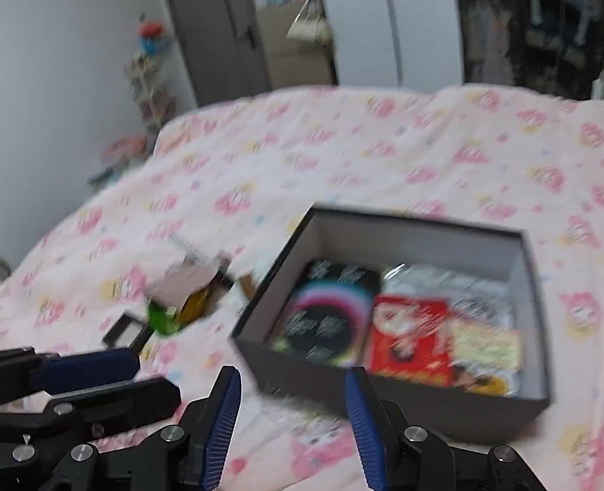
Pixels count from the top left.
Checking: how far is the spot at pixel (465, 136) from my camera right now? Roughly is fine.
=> Around 69 cm
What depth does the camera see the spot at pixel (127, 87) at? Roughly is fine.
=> Around 207 cm
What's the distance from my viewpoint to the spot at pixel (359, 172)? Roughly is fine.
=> Around 70 cm
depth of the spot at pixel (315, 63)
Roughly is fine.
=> Around 182 cm
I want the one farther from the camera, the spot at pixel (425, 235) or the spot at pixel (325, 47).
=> The spot at pixel (325, 47)
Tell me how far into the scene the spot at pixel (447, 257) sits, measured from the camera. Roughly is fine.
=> Around 39 cm
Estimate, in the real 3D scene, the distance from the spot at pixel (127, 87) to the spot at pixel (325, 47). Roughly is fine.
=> Around 161 cm
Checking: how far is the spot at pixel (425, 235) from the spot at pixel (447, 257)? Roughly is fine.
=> Around 5 cm
